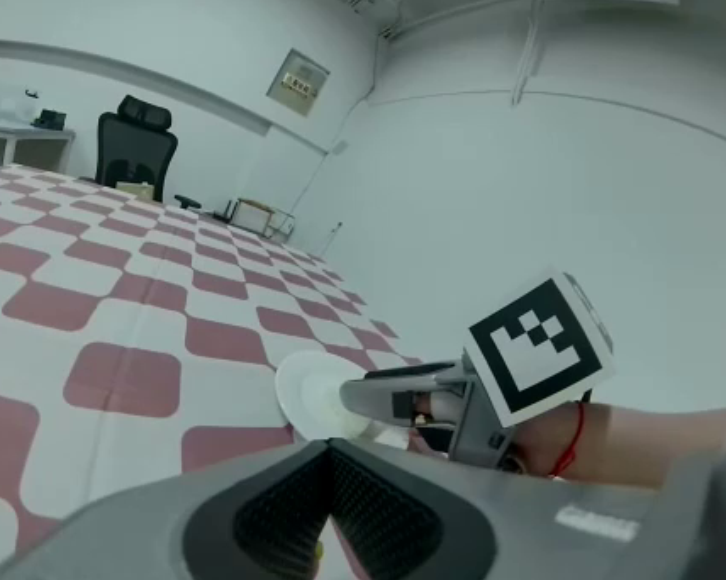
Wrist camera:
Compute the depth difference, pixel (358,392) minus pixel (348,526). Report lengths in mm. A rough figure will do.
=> Pixel (358,392) sits 122mm further back.
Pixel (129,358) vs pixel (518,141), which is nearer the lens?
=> It's pixel (129,358).
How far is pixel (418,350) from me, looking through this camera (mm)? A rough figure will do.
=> Pixel (418,350) sits about 1409mm away.
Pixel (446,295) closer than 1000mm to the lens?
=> No.
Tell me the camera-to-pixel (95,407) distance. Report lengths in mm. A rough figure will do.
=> Maybe 99mm.
